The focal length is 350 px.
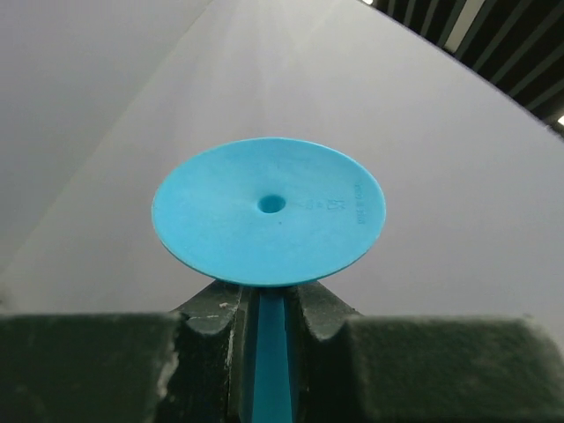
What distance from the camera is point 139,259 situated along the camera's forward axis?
70.7 centimetres

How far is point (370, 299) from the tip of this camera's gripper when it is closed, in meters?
0.490

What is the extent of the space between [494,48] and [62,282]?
3047mm

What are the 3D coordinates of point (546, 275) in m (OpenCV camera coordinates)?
(0.428, 0.097, 0.537)

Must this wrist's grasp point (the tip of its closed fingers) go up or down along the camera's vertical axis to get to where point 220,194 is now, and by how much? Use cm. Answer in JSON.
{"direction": "up", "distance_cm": 2.6}

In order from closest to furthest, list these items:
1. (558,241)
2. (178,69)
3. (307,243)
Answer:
(307,243) < (558,241) < (178,69)

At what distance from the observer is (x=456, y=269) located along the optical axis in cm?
56.5

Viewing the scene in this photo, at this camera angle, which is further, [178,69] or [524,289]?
[178,69]

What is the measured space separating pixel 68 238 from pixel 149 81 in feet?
1.280

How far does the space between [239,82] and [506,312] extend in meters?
0.620

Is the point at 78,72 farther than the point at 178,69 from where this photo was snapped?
No

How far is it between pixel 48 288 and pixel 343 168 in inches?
33.60

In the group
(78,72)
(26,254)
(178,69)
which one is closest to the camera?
(78,72)

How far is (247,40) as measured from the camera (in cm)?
67.5

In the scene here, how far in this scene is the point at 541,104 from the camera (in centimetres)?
244.6

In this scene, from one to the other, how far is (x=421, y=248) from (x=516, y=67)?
2651 millimetres

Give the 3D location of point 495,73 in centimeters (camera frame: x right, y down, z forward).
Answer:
(164.4, -104.9, 254.5)

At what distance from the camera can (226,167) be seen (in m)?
0.126

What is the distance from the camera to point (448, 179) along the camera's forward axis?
0.570 metres

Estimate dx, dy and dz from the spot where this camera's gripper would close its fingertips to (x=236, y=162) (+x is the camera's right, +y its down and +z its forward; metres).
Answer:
(-0.013, -0.038, -0.021)

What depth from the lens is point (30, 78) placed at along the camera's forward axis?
573mm

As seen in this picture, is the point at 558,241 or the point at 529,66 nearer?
the point at 558,241

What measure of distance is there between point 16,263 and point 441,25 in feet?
9.968

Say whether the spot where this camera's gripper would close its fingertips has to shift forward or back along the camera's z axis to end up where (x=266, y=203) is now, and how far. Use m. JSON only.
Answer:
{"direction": "back", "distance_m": 0.033}

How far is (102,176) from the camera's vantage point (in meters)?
0.752

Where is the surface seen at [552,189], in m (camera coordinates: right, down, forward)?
(0.436, -0.039, 0.538)

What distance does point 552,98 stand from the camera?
7.875 ft
